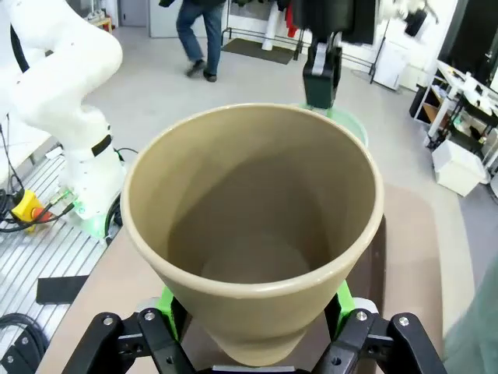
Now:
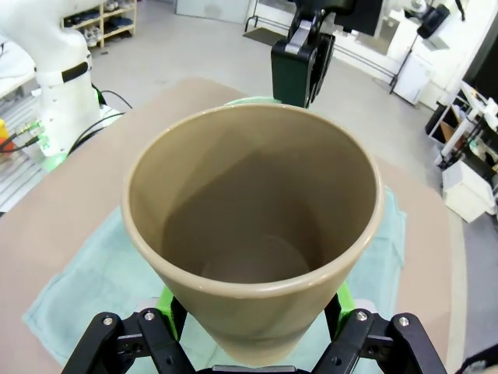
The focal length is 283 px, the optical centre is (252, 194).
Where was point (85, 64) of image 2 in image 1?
[108, 136]
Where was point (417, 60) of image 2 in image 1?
[392, 46]
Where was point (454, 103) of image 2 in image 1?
[433, 83]
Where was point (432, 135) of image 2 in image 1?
[417, 118]
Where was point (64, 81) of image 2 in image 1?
[95, 155]
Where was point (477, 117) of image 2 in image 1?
[457, 95]
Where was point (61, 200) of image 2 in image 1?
[131, 266]
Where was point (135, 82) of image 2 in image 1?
[126, 115]
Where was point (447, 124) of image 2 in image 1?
[429, 104]
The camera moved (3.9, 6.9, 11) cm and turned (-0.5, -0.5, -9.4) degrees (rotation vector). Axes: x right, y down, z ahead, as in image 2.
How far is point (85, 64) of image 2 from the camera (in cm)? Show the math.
Match in image 1: (108, 136)
Lens distortion: too large to triangulate
Depth by eye ≈ 42.0 cm
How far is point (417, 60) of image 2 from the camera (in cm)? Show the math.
Match in image 1: (392, 46)
Lens distortion: too large to triangulate
Depth by eye ≈ 267.6 cm
